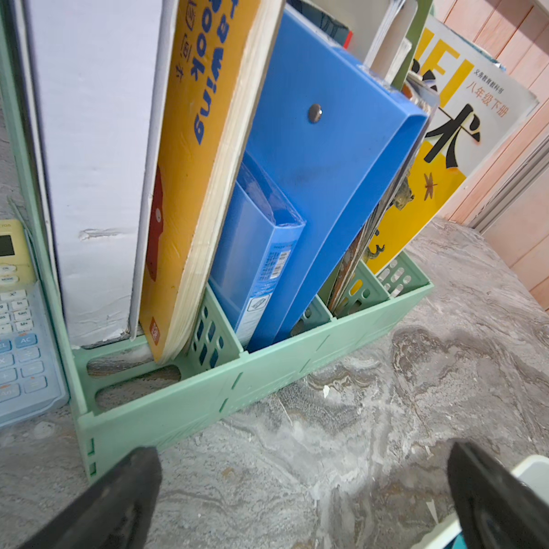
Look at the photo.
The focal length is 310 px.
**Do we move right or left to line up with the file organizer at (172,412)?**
left

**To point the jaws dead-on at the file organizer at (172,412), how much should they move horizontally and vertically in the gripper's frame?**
left by 7.4 centimetres; down by 5.2 centimetres

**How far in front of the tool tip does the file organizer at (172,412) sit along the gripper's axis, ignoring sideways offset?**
6.1 centimetres

